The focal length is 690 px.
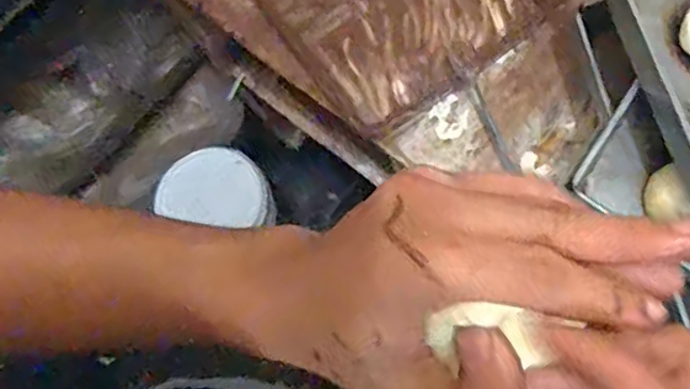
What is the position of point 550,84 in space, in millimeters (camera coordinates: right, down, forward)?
(240, -128, 771)

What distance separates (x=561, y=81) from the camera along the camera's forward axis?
0.764m

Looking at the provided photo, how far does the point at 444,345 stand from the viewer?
0.792 ft

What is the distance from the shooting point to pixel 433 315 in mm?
237

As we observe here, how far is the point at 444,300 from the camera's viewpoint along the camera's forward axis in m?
0.231

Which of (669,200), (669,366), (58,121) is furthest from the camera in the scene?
(58,121)

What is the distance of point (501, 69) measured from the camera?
30.94 inches

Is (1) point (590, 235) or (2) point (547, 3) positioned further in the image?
(2) point (547, 3)

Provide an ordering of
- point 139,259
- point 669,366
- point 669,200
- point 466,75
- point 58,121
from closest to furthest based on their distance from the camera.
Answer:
1. point 669,366
2. point 139,259
3. point 669,200
4. point 466,75
5. point 58,121

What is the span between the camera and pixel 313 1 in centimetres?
82.4

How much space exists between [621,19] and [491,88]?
21.2cm

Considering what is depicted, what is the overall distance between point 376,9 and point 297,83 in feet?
0.428

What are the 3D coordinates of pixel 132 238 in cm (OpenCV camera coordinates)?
(-9.4, 1.9, 32.9)

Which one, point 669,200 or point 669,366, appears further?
point 669,200

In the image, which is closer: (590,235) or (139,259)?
(590,235)

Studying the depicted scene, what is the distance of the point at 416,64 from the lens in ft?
2.601

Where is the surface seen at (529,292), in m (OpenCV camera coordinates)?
(0.061, 0.032, 0.223)

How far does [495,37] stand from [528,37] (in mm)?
42

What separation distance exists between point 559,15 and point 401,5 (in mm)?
187

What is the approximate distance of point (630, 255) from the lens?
228 mm

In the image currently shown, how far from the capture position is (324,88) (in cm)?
80.8

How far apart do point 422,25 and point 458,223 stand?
0.601 meters
